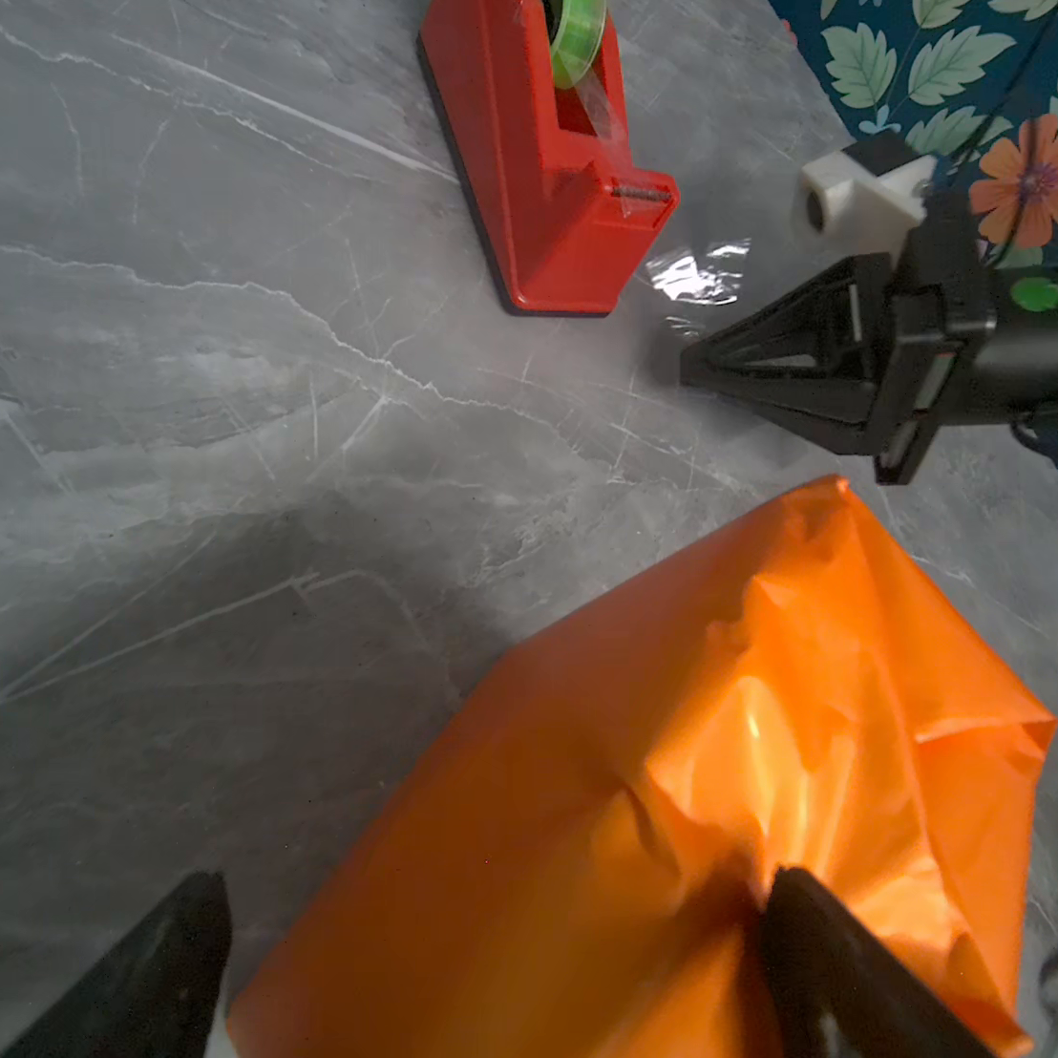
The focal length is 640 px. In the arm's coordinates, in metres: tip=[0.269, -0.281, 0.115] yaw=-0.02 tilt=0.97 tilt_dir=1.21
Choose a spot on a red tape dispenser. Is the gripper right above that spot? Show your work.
Red tape dispenser: pixel (521, 49)
Spot straight below the gripper: (508, 899)
Error right in the image ≈ 0.025 m
Error up in the image ≈ 0.268 m
Image right, in the arm's axes = (cos(yaw), sin(yaw)) = (cos(-0.02), sin(-0.02)) = (1.000, -0.020)
Image up, in the arm's axes = (-sin(yaw), cos(yaw)) = (0.020, 1.000)
Move = error right × image right + error up × image up = 0.025 × (1.000, -0.020) + 0.268 × (0.020, 1.000) = (0.030, 0.268) m
New position = tip + move = (0.269, -0.281) + (0.030, 0.268) = (0.299, -0.013) m
Distance to move = √(0.030² + 0.268²) = 0.270 m
Lined up (within 0.02 m)? 0.270 ≥ 0.02, so no
